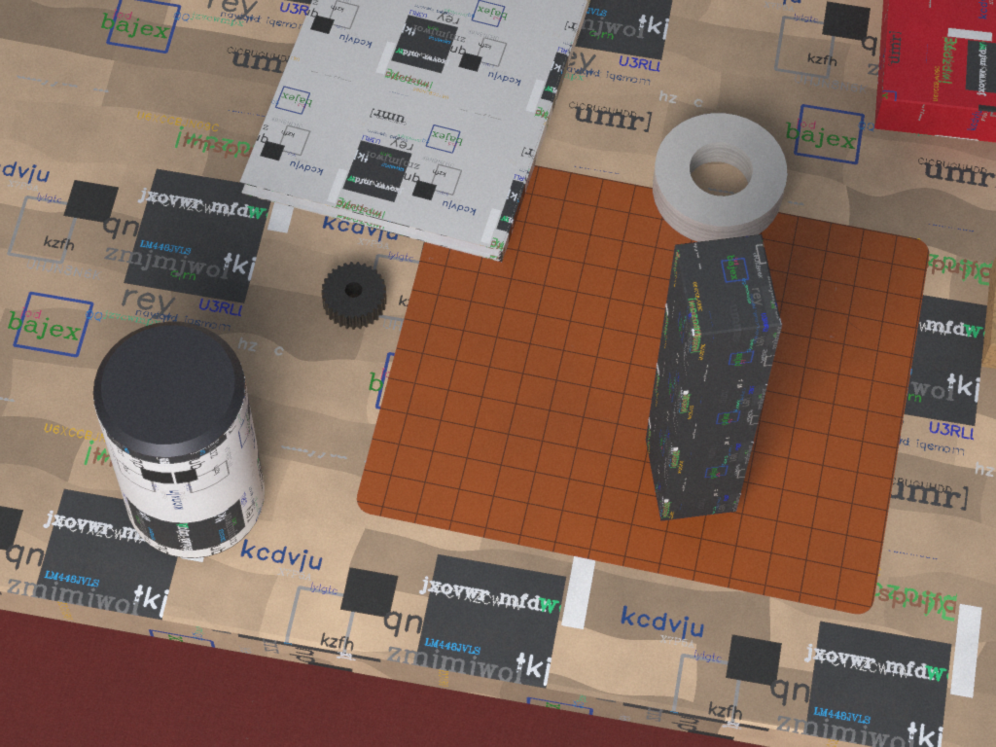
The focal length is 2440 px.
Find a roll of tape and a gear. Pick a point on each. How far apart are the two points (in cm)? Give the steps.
Roll of tape: at (730, 149), depth ≈ 124.1 cm
Gear: at (358, 305), depth ≈ 120.1 cm
Gap in the image plane ≈ 20.4 cm
Depth gap = 124.1 − 120.1 = 4.0 cm
Total distance = √(gap in the image plane² + depth gap²) = √(20.4² + 4.0²) = 20.8 cm
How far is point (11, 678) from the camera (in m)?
2.054
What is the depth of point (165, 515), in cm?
110.5
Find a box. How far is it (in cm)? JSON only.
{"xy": [711, 374], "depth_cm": 102.7}
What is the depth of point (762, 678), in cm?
112.9
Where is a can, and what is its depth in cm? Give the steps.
Position in the image: (181, 438)
Edges: (112, 461), (251, 417)
Apparent size = √((251 − 112)² + (461 − 417)²) = 146 px
Actual size ≈ 6.4 cm
Distance from the camera = focal length × actual size / apparent size = 2440 × 6.4 / 146 = 107.0 cm
